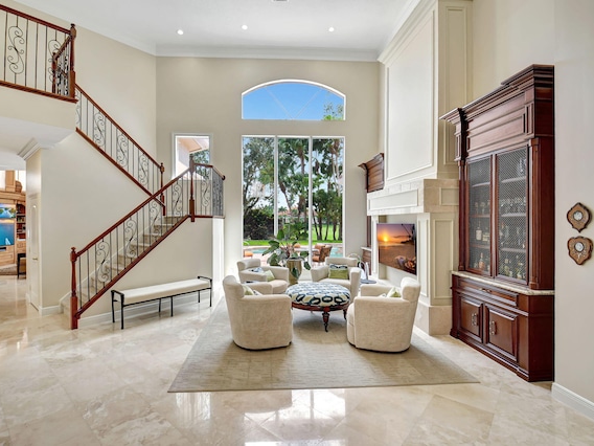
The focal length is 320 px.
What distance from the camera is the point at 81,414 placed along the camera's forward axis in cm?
268

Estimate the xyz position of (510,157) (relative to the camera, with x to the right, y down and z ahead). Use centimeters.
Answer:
(254, -78, 389)

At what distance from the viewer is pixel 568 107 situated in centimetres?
301

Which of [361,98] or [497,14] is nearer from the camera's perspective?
[497,14]

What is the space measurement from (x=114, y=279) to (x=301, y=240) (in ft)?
15.6

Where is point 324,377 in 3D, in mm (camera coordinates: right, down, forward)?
(289, 1645, 3392)

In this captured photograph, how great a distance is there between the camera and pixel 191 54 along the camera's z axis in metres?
8.23

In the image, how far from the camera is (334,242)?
8.84 metres

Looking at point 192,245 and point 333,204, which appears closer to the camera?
point 192,245

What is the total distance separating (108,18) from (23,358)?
23.1 feet

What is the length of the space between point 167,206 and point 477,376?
687 centimetres

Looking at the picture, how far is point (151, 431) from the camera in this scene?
97.3 inches

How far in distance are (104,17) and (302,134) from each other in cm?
527

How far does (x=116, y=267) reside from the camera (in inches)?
241

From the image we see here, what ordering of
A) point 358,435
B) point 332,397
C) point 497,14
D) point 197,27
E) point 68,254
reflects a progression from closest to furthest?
point 358,435 < point 332,397 < point 497,14 < point 68,254 < point 197,27

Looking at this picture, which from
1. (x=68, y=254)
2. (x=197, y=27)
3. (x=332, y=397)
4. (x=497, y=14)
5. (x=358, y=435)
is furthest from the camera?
(x=197, y=27)

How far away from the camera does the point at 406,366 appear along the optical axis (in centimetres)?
368

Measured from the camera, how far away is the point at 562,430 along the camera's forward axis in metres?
2.63

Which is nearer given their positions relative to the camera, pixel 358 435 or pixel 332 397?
pixel 358 435

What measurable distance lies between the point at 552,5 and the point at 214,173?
6400 millimetres

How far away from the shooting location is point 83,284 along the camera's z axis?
6.17 m

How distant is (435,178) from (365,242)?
4043mm

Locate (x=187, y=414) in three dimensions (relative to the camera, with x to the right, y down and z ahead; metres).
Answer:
(-0.95, 1.66, 2.71)
